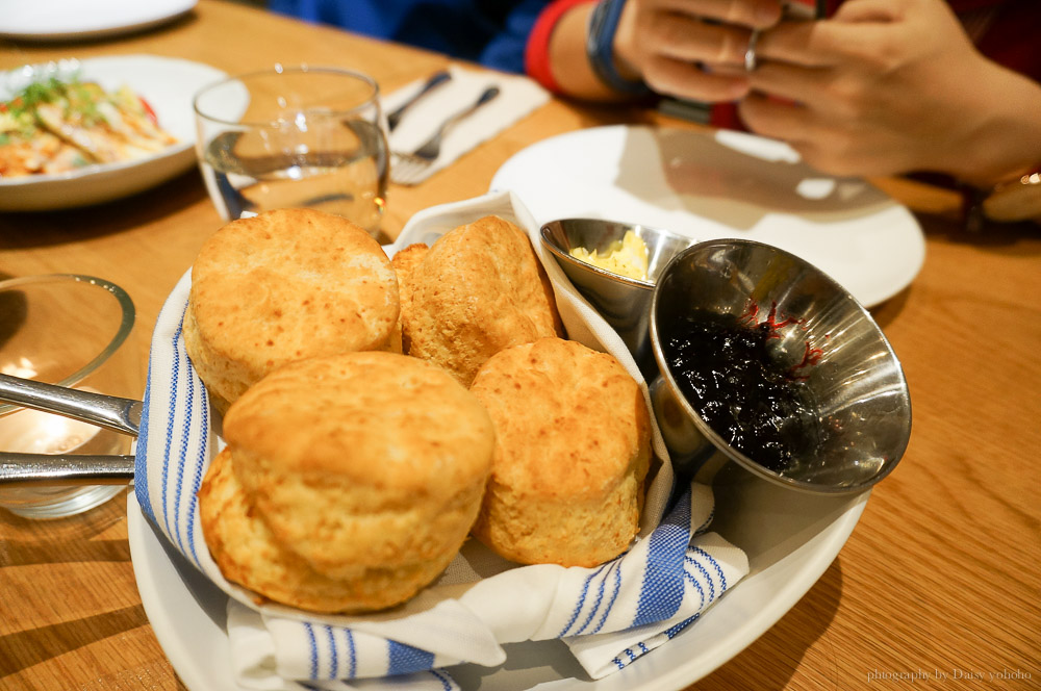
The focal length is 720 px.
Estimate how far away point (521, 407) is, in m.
0.189
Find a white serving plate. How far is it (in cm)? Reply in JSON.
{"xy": [721, 197], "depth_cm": 35.2}
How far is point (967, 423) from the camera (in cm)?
25.9
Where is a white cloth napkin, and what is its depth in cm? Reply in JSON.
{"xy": [454, 103], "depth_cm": 42.4}
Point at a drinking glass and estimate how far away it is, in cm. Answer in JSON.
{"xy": [294, 144], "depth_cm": 30.2}
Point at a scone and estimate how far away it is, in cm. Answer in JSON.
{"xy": [347, 481], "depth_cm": 15.6}
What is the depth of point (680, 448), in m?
0.199
